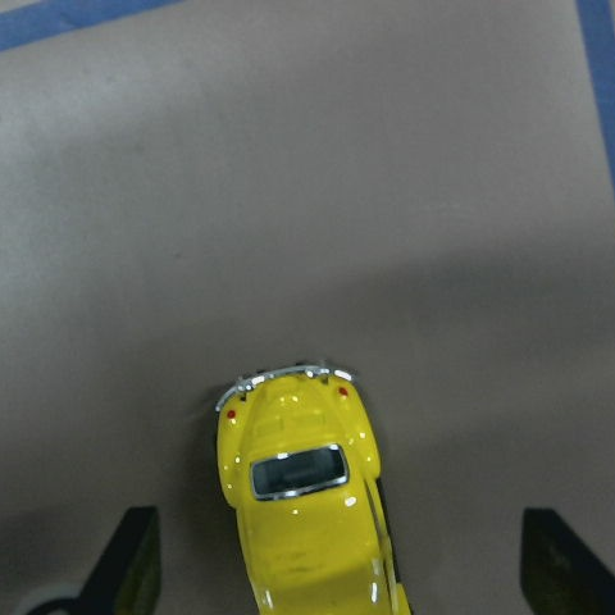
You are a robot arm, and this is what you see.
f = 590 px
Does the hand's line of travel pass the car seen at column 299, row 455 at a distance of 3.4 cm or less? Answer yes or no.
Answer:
yes
